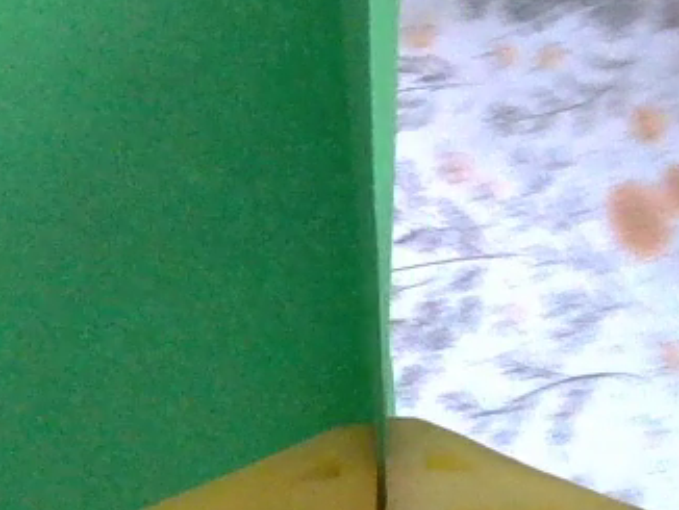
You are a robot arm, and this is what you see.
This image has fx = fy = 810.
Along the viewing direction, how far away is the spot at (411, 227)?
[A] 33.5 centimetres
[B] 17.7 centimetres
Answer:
A
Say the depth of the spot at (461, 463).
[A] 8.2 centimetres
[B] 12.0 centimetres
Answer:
A
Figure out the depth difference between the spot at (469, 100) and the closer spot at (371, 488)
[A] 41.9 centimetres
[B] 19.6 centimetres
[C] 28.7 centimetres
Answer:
C
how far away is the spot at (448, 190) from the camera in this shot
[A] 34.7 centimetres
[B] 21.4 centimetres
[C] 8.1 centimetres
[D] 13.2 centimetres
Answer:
A
